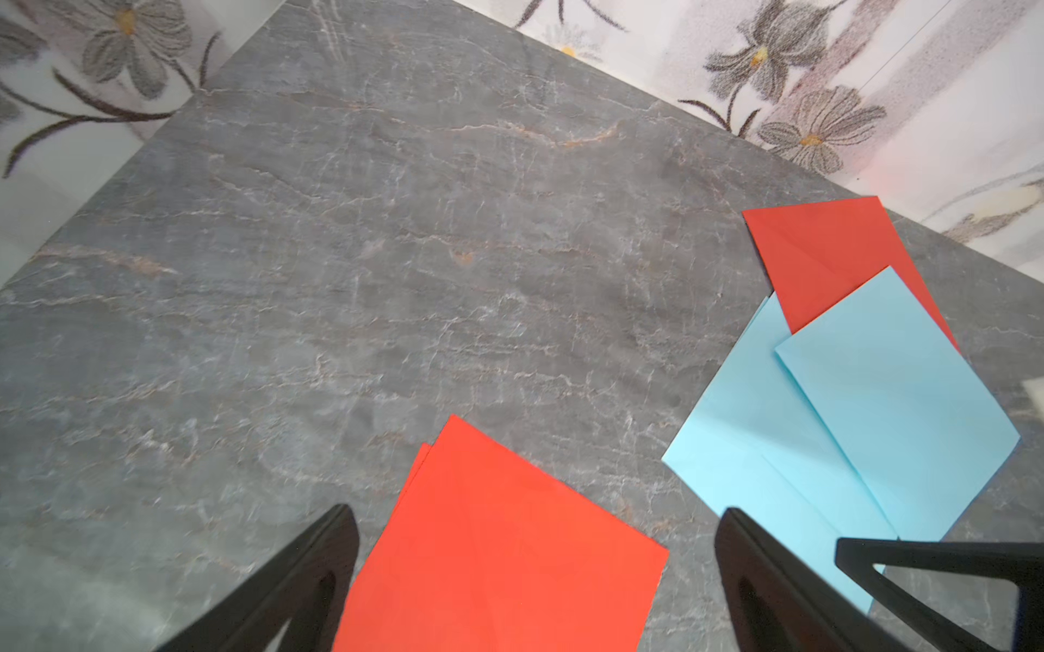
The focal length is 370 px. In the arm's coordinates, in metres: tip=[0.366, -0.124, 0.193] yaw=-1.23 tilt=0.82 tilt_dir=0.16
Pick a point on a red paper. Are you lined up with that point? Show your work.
Red paper: pixel (505, 566)
Going straight down, the gripper lands at: (483, 484)
Offset right in the picture ≈ 0.017 m
Offset up in the picture ≈ -0.051 m
Picture right, in the arm's axes = (cos(yaw), sin(yaw)) = (cos(-1.23), sin(-1.23)) = (0.334, -0.942)
Picture up, in the arm's axes = (-sin(yaw), cos(yaw)) = (0.942, 0.334)
Move = offset right × picture right + offset up × picture up = 0.017 × (0.334, -0.942) + (-0.051) × (0.942, 0.334) = (-0.042, -0.033) m
Goal = tip + move = (0.366, -0.124) + (-0.042, -0.033) = (0.324, -0.157) m
Length of the move = √((-0.042)² + (-0.033)²) = 0.053 m
Lined up (within 0.02 m)? 0.053 ≥ 0.02, so no
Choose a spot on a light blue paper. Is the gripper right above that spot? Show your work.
Light blue paper: pixel (926, 436)
Going straight down, the gripper lands at: (483, 484)
Offset right in the picture ≈ 0.405 m
Offset up in the picture ≈ 0.035 m
Picture right, in the arm's axes = (cos(yaw), sin(yaw)) = (cos(-1.23), sin(-1.23)) = (0.334, -0.942)
Picture up, in the arm's axes = (-sin(yaw), cos(yaw)) = (0.942, 0.334)
Move = offset right × picture right + offset up × picture up = 0.405 × (0.334, -0.942) + 0.035 × (0.942, 0.334) = (0.168, -0.370) m
Goal = tip + move = (0.366, -0.124) + (0.168, -0.370) = (0.534, -0.494) m
Length of the move = √(0.168² + (-0.370)²) = 0.406 m
Lined up (within 0.02 m)? 0.406 ≥ 0.02, so no
